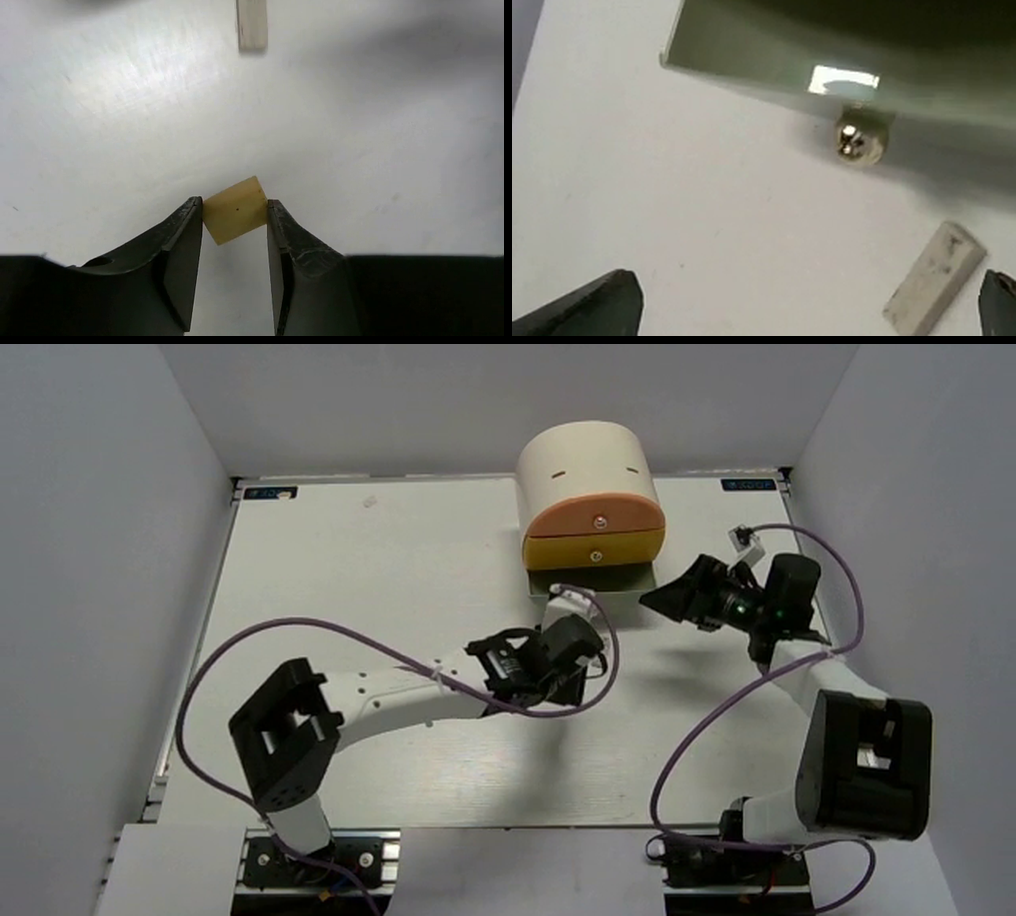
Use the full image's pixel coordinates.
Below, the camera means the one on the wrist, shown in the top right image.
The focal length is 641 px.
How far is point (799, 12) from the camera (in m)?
0.248
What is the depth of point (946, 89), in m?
0.191
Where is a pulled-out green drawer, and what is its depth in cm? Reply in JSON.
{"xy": [886, 15], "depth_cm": 21.5}
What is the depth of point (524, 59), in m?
0.828
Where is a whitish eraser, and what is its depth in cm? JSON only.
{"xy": [937, 282], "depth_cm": 27.6}
